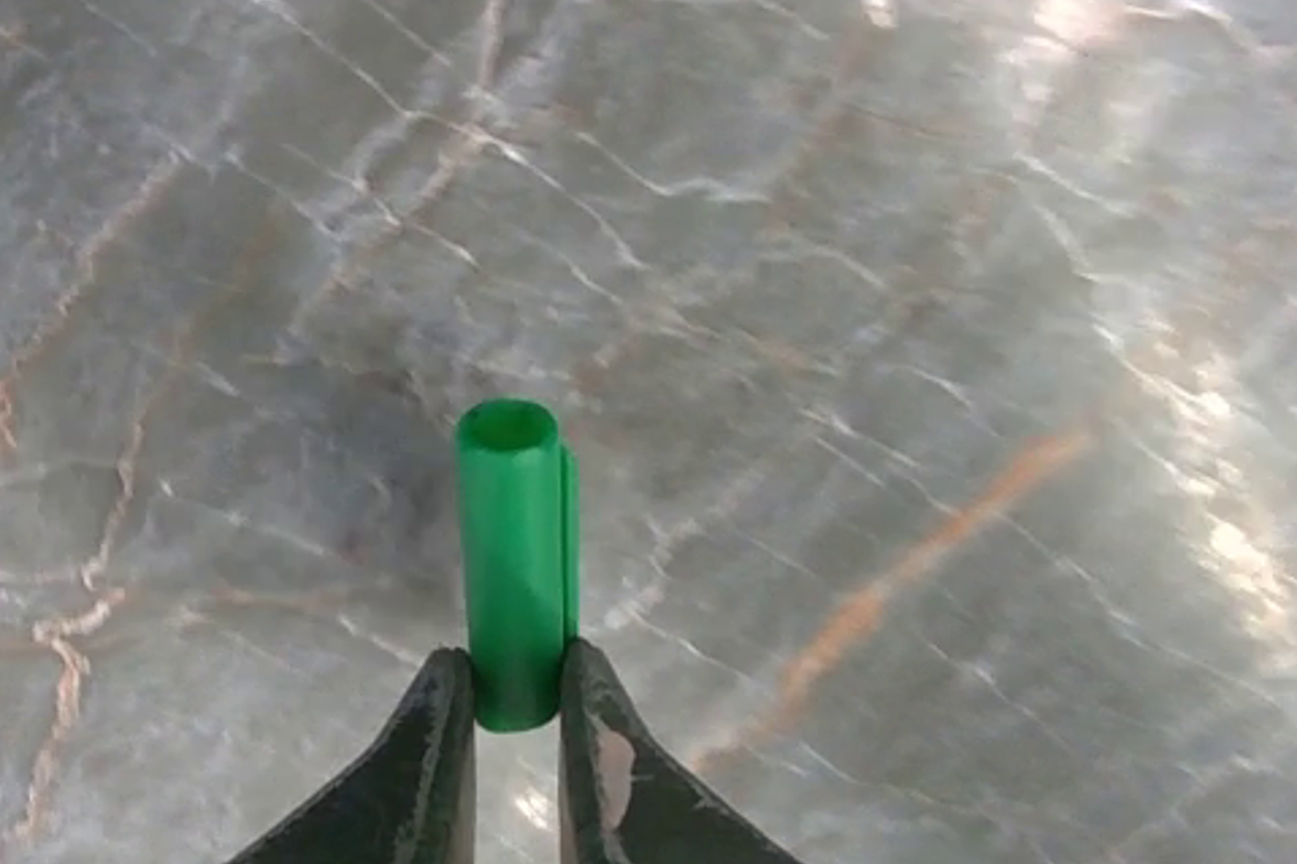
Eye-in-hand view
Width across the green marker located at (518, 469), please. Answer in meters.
0.012 m

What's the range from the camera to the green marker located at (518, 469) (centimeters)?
11.9 cm or so.

